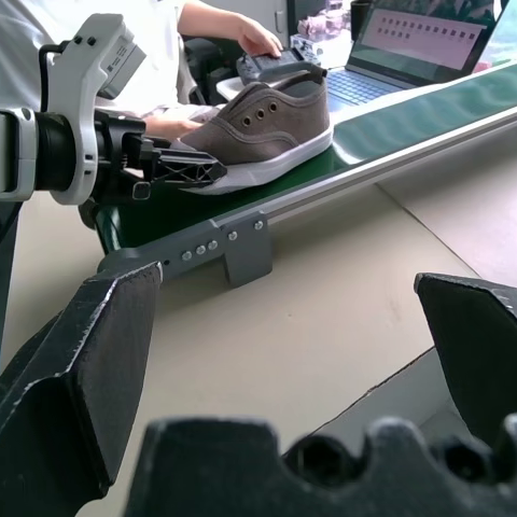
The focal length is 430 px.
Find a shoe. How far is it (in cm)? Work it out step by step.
Position in the image: (271, 128)
Edges: (244, 87), (267, 182)
Span in the image = sqrt((267 - 244)^2 + (182 - 87)^2) = 98 px
True span ≈ 7.5 cm
Distance from the camera = focal length * true span / span in the image = 430 * 7.5 / 98 = 32.9 cm
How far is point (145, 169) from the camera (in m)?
0.291
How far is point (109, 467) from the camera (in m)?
0.066
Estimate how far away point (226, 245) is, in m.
0.323
